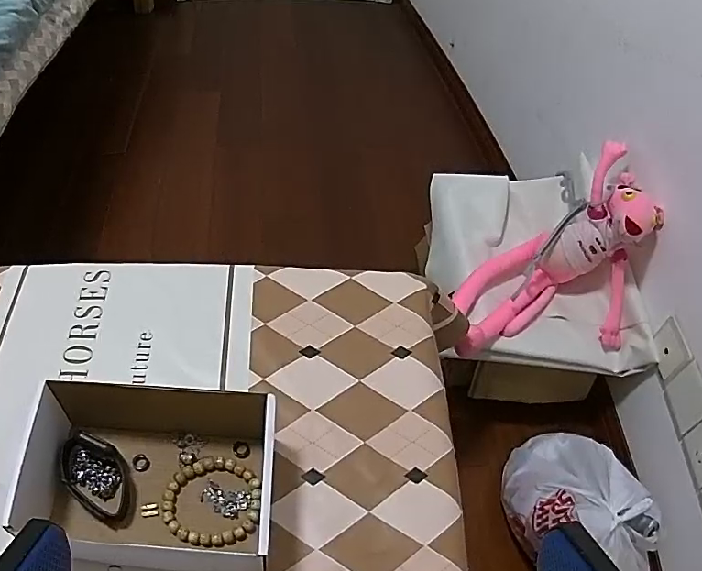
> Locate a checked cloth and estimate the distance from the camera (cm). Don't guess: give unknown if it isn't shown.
(363, 566), 38 cm
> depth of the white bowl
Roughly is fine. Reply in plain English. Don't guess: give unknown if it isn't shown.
unknown
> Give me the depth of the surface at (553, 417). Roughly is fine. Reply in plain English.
Estimated at 99 cm.
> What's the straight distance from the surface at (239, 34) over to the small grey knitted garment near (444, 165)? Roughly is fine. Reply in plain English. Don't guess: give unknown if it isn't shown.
unknown
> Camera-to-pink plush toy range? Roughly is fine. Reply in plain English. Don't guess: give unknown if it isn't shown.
90 cm.
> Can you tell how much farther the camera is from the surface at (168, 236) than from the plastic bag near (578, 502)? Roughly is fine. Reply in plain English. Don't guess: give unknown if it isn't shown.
49 cm behind.
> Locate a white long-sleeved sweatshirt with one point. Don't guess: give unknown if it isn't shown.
unknown
